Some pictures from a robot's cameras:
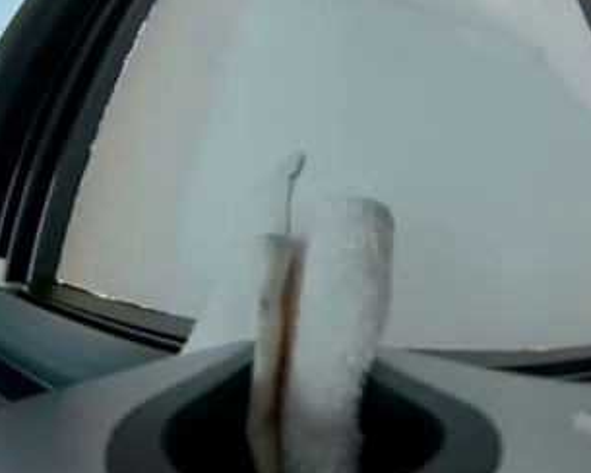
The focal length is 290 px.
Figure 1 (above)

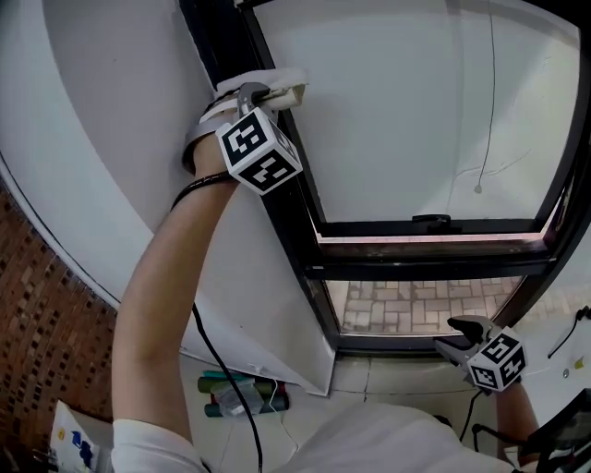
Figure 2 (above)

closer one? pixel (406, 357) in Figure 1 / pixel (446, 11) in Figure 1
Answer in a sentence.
Pretty sure it's pixel (406, 357) in Figure 1.

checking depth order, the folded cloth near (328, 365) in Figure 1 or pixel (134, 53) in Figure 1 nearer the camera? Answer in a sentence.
That's the folded cloth near (328, 365) in Figure 1.

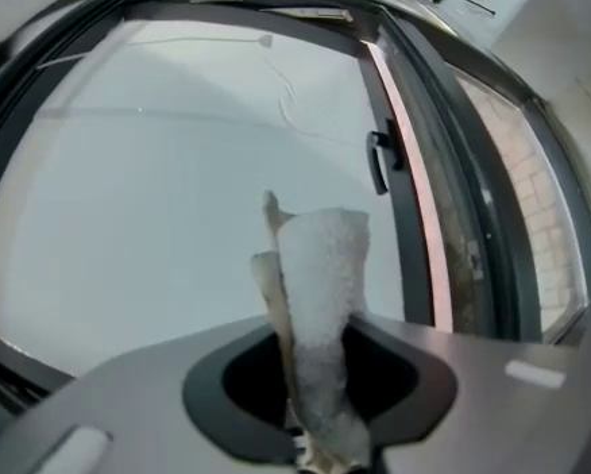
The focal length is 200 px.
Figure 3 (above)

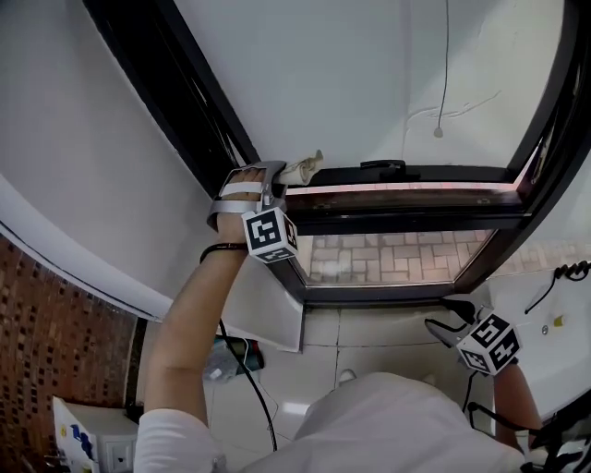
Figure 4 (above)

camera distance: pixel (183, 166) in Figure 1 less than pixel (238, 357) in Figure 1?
no

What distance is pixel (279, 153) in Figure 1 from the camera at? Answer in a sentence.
That's 22.3 centimetres.

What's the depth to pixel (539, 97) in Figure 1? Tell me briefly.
Roughly 26.7 centimetres.

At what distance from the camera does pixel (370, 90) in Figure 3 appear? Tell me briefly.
Approximately 34.7 centimetres.

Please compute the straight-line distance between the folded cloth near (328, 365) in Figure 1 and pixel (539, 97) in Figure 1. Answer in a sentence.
The distance is about 38.7 centimetres.

